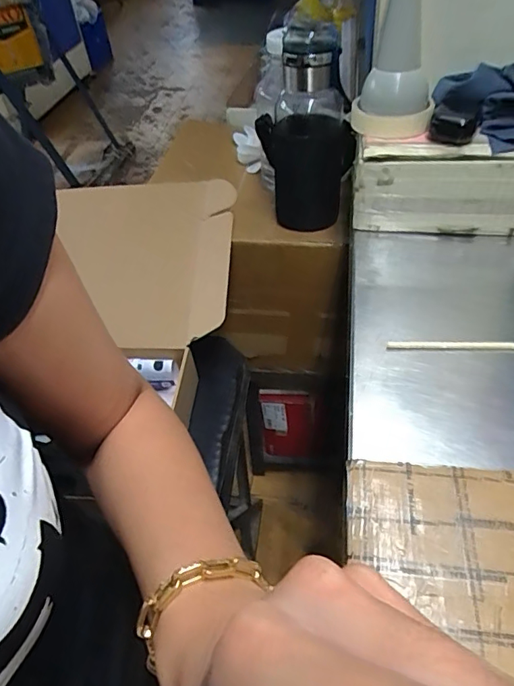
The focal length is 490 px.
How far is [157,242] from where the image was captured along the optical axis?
2.351ft

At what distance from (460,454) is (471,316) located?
10.83 inches

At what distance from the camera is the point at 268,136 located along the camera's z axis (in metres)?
0.66

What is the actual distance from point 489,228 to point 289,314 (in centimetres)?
34.0

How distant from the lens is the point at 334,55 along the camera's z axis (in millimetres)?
571

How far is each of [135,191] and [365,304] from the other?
15.70 inches

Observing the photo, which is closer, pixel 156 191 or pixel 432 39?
pixel 432 39

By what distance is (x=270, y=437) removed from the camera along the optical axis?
3.623ft

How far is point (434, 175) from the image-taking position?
48.6 centimetres

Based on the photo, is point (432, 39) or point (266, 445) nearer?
point (432, 39)

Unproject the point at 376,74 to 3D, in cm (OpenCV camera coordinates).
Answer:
(12.3, -27.6, 50.2)

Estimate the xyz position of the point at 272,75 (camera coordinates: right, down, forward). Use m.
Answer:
(0.022, -0.366, 0.668)

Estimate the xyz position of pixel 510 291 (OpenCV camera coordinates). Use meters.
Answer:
(0.279, -0.057, 0.536)

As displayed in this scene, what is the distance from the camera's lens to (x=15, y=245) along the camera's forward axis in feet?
0.66

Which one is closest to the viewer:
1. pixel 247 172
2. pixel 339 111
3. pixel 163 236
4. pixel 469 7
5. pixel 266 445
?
pixel 469 7

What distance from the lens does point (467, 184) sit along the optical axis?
1.604ft

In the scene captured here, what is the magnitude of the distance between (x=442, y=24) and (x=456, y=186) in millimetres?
196

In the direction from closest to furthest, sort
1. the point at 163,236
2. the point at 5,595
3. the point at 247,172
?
the point at 5,595
the point at 163,236
the point at 247,172

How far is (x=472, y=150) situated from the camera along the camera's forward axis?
479 millimetres

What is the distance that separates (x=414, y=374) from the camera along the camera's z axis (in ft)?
1.32

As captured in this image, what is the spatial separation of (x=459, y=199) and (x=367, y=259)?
0.12m

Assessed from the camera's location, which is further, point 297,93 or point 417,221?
point 297,93
